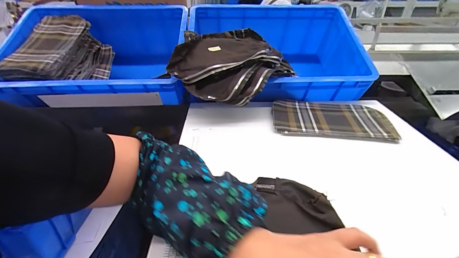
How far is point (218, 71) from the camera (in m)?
0.55
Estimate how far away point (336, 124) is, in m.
0.54
